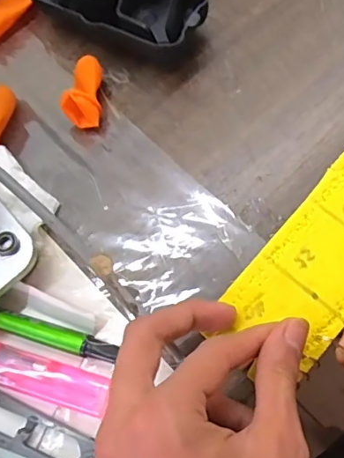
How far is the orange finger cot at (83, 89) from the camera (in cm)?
29.2
